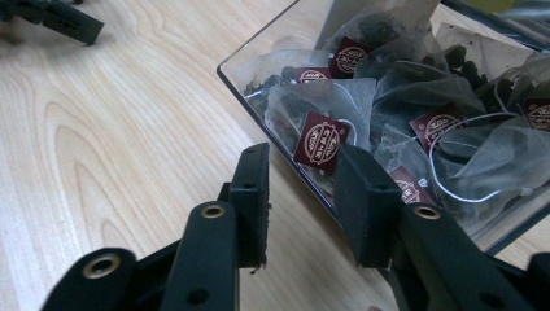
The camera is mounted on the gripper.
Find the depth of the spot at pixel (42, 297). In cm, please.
14 centimetres
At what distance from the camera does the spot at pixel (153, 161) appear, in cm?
19 centimetres
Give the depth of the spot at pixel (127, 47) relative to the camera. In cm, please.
26 centimetres
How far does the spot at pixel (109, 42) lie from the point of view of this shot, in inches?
10 inches
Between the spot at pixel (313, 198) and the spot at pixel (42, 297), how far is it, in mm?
155 millimetres
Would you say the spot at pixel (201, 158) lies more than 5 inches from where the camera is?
yep
